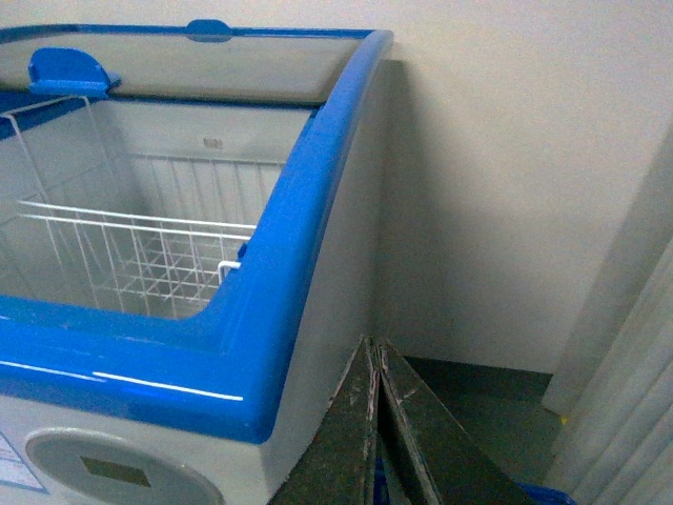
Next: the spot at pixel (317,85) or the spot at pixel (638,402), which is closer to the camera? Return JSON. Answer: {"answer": "spot at pixel (317,85)"}
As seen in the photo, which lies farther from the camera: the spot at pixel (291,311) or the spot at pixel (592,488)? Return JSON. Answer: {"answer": "spot at pixel (592,488)"}
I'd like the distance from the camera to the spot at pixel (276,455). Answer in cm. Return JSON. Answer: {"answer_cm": 18.2}
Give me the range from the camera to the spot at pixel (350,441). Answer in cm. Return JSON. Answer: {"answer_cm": 6.7}
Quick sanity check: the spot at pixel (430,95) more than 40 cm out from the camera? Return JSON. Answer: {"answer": true}
